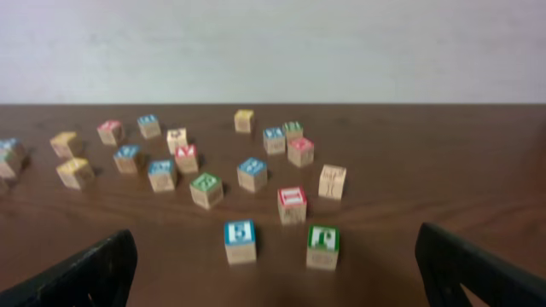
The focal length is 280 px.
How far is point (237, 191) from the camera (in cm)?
38.1
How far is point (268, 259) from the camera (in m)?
0.29
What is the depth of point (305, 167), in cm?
42.1
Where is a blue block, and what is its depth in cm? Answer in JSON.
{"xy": [240, 234], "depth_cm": 28.0}
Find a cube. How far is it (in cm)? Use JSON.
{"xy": [322, 241], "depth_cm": 26.9}
